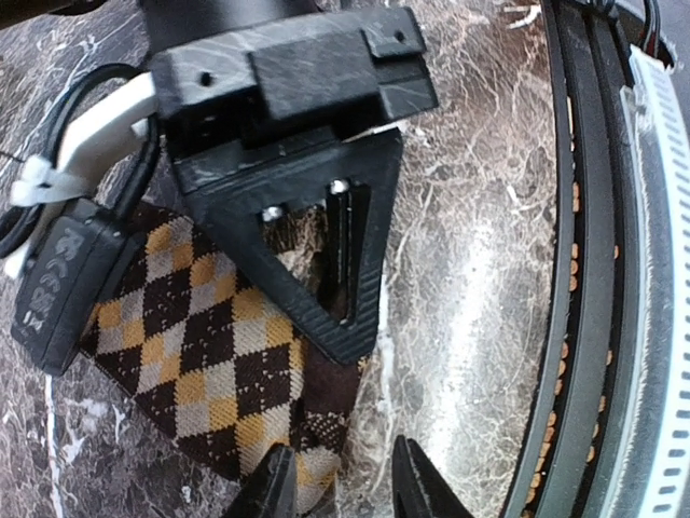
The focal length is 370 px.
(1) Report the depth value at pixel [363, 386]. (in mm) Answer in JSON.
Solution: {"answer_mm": 145}
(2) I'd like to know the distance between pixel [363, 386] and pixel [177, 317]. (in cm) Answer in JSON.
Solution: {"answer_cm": 8}
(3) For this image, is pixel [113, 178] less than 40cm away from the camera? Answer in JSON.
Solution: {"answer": true}
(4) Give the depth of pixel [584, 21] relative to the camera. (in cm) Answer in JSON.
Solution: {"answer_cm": 22}
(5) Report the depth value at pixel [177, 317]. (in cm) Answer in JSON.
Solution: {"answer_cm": 14}
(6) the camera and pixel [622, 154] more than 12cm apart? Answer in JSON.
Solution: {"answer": true}
